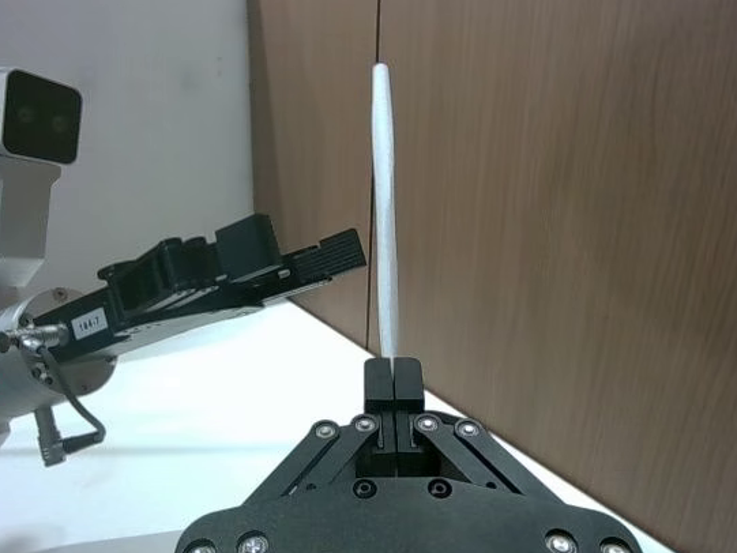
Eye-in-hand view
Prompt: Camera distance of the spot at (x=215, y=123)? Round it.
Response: Somewhere near 92 cm.

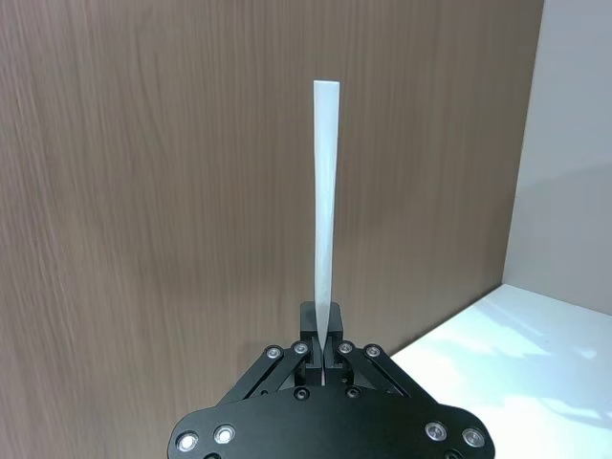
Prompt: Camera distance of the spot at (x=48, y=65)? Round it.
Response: Somewhere near 21 cm.

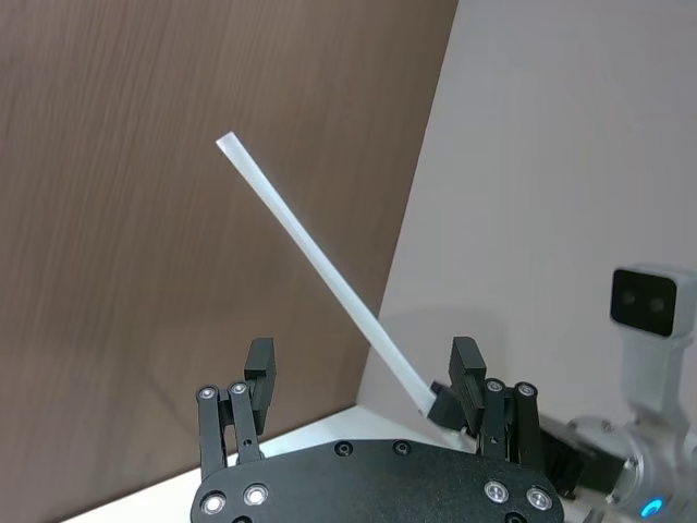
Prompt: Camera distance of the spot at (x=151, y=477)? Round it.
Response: Somewhere near 48 cm.

